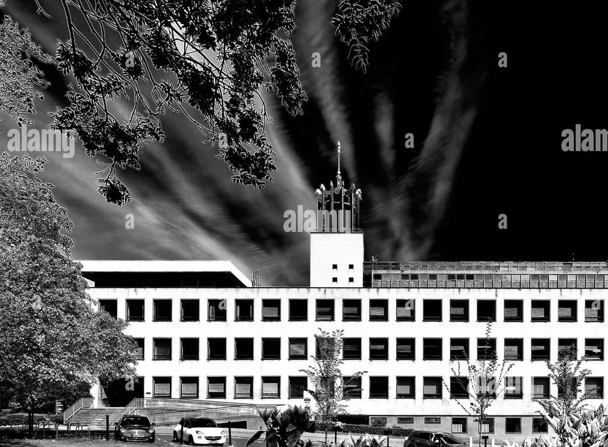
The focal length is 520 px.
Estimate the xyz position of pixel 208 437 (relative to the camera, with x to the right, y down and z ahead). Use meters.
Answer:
(-4.84, 10.89, 25.75)

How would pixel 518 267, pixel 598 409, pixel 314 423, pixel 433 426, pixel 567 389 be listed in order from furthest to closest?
pixel 518 267 → pixel 433 426 → pixel 567 389 → pixel 314 423 → pixel 598 409

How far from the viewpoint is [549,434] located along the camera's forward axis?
4.68 metres

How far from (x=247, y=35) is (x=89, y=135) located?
2.52m

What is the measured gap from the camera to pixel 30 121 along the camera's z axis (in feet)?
34.8

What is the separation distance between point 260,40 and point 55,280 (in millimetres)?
17205

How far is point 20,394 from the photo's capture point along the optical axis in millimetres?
19786

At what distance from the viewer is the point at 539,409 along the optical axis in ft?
17.6

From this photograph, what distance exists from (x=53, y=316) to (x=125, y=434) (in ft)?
32.2

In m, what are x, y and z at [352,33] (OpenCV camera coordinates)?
(0.57, -2.19, 6.06)

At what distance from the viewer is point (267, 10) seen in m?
6.42

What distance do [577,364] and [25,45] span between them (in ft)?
113

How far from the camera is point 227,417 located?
40.2 meters

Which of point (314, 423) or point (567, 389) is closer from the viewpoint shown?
point (314, 423)

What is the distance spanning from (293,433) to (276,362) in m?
39.3

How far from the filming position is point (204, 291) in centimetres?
4526

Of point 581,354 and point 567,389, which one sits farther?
point 581,354

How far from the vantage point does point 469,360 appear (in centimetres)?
4262

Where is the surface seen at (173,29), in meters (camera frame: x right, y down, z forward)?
(-1.65, -2.45, 6.73)

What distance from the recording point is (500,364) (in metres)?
41.0

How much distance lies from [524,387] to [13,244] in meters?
41.3

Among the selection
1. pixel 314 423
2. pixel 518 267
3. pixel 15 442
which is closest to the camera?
pixel 314 423
